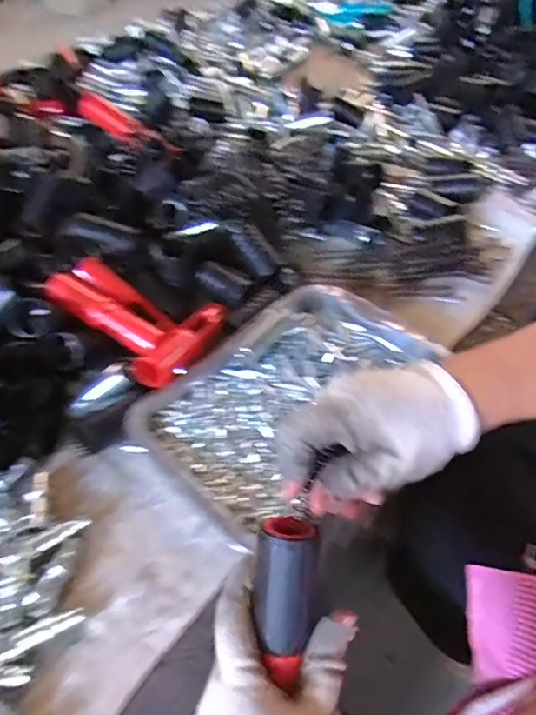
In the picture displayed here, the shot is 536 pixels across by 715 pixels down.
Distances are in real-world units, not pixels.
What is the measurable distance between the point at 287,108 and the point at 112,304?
1.861 feet

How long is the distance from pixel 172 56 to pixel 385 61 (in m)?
0.438

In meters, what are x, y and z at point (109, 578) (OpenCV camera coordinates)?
(-0.115, 0.160, 0.364)

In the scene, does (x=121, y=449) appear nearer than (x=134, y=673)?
No

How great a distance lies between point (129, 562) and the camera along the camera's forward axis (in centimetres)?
37.2

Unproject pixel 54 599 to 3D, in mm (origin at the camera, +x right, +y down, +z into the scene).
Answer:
(-149, 169, 350)

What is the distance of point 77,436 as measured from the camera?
1.509 ft

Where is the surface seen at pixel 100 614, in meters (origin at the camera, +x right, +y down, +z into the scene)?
(-0.117, 0.179, 0.349)

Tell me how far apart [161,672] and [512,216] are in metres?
0.614

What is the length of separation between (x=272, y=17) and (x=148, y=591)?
1.394m

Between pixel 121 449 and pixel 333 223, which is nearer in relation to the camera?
pixel 121 449

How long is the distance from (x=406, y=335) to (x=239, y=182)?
0.268 meters

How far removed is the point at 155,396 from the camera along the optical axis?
44.5 cm

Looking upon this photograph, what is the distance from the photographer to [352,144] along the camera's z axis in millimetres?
751

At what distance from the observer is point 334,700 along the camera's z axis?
0.246 m

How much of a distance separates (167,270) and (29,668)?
1.232ft

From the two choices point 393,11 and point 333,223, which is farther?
point 393,11

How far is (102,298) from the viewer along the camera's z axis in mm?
484

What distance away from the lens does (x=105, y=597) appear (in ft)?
1.165

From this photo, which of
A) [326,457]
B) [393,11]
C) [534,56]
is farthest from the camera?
[393,11]

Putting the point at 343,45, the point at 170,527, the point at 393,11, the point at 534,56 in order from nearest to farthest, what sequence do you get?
1. the point at 170,527
2. the point at 534,56
3. the point at 343,45
4. the point at 393,11

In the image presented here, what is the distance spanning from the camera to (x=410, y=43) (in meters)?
1.045

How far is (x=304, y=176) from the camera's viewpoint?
620 mm
